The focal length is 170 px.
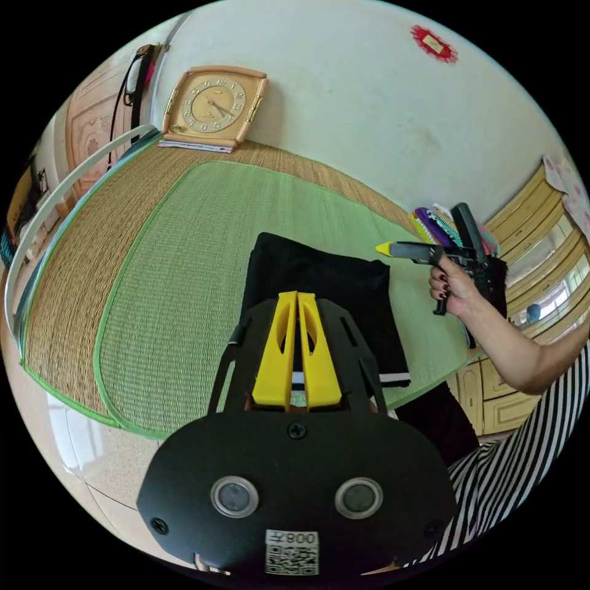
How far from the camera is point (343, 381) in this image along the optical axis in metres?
0.07

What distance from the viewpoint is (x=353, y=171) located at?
0.74 meters

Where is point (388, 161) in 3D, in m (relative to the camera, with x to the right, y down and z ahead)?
(0.480, -0.736, 0.663)

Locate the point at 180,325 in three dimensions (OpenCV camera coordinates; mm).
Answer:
(-178, 37, 226)

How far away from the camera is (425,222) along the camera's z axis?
0.83m

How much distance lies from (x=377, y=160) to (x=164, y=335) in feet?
3.59

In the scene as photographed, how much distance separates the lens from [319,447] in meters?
0.04

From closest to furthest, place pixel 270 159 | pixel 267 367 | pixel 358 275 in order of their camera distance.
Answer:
pixel 267 367
pixel 358 275
pixel 270 159

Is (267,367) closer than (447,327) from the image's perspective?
Yes

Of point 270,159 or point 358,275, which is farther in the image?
point 270,159

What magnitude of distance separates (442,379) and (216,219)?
0.80 m

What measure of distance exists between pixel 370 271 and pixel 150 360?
18.95 inches

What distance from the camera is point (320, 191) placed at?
0.56m

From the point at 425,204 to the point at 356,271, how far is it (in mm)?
1015

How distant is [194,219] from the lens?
311mm

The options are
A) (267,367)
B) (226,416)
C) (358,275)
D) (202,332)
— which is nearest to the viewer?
(226,416)

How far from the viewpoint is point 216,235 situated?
12.55 inches

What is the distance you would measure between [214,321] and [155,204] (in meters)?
0.32

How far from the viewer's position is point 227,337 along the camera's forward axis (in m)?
0.25

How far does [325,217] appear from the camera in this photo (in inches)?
19.65

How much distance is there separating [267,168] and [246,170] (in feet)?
0.29

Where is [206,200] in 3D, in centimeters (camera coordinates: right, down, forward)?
(-22.0, -24.1, 34.4)

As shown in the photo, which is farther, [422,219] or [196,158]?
[422,219]
